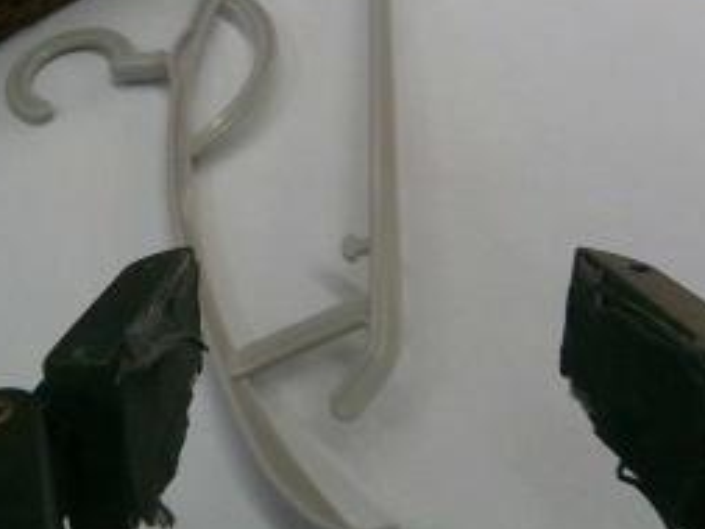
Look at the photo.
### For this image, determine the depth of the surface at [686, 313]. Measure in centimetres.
I'd estimate 8.0 centimetres.

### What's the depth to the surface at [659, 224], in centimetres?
Looks like 24.7 centimetres.

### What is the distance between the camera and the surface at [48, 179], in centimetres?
25.6 centimetres.

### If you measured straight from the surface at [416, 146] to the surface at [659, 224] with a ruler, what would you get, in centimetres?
Around 10.3 centimetres.

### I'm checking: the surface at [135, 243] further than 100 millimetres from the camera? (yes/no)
yes

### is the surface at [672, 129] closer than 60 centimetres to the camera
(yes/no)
yes

